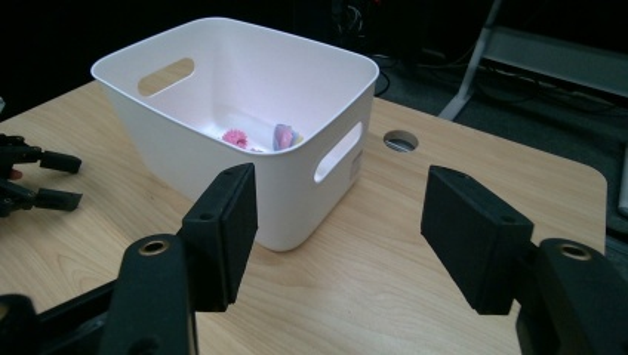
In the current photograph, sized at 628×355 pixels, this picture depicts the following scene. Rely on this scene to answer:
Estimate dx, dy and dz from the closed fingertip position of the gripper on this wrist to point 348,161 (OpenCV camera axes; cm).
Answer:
(2.8, -2.2, 22.0)

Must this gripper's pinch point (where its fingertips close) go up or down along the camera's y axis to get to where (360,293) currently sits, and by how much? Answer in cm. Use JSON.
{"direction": "down", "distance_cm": 10.4}

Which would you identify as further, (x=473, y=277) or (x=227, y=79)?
(x=227, y=79)

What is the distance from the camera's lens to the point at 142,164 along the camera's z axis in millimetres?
433

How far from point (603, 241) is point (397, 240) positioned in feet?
0.722

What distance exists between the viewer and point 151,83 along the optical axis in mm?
578

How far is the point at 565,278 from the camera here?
0.188 ft

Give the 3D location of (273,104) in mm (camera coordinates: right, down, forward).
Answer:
(-56, -102, 451)

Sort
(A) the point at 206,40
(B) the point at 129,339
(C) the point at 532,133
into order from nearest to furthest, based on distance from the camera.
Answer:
(B) the point at 129,339 → (A) the point at 206,40 → (C) the point at 532,133

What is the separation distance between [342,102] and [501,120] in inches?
59.37

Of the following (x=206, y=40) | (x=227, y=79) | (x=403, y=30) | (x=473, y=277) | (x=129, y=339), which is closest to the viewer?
(x=129, y=339)

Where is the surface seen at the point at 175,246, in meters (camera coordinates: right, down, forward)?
(-0.028, 0.014, 0.065)

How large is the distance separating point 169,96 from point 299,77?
17.0 cm

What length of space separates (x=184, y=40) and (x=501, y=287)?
42.9 centimetres

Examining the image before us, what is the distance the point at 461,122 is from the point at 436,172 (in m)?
1.652

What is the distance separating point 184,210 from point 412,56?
65.64 inches

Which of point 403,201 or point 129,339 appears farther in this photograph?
point 403,201

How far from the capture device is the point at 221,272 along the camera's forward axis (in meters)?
0.072

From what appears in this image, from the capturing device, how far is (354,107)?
0.276 metres

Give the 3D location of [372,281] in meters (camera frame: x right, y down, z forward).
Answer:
(0.058, 0.102, 0.313)

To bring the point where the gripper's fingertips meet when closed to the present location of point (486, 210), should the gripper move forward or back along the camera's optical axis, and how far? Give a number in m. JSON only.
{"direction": "back", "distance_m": 0.038}

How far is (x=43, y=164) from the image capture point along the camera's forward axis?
1.305ft

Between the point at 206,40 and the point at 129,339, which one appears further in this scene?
the point at 206,40

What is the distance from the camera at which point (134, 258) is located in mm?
62

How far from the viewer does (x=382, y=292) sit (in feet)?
1.005

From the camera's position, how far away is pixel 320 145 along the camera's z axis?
0.833ft

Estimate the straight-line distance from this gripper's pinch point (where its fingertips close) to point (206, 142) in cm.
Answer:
16.6
